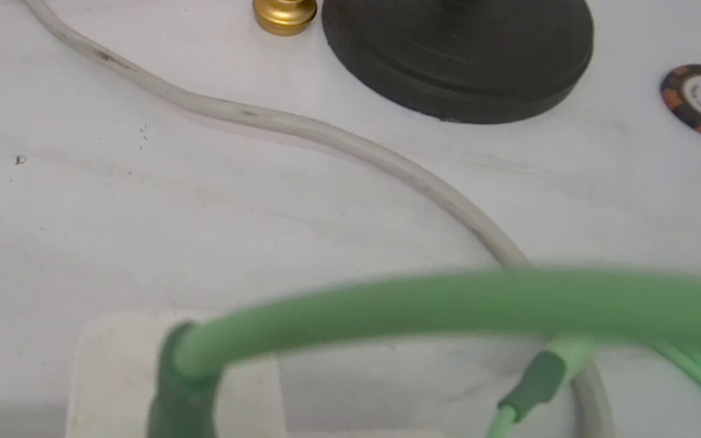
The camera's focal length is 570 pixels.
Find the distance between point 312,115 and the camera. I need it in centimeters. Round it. Roughly 24 cm from the viewpoint.
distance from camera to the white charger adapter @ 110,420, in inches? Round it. Somewhere near 3 in.
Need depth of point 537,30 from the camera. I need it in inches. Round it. 11 in from the camera.
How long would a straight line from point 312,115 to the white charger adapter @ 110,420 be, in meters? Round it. Around 0.17 m.
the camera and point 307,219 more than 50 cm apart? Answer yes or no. No.
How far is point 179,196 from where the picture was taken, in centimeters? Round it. Close to 20 cm.
